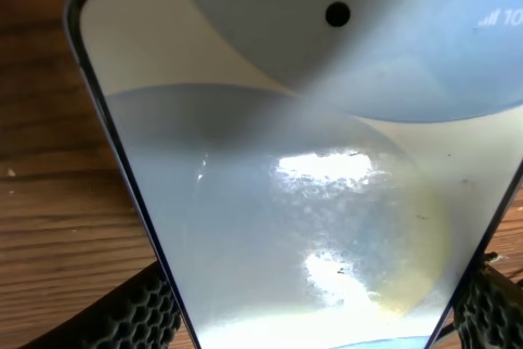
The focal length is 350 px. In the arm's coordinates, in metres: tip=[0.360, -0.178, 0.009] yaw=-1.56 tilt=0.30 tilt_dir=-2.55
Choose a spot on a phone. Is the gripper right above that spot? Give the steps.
Phone: pixel (328, 103)
Spot straight below the gripper: (301, 279)
Offset right in the picture ≈ 0.004 m
Offset up in the picture ≈ 0.058 m
Picture right, in the arm's axes = (cos(yaw), sin(yaw)) = (cos(-1.56), sin(-1.56)) = (0.011, -1.000)
Picture up, in the arm's axes = (-sin(yaw), cos(yaw)) = (1.000, 0.011)
Move = offset right × picture right + offset up × picture up = 0.004 × (0.011, -1.000) + 0.058 × (1.000, 0.011) = (0.058, -0.003) m
Target = tip + move = (0.360, -0.178) + (0.058, -0.003) = (0.418, -0.181) m
Length of the move = √(0.058² + (-0.003)²) = 0.058 m
Lined up (within 0.02 m)? 0.058 ≥ 0.02, so no
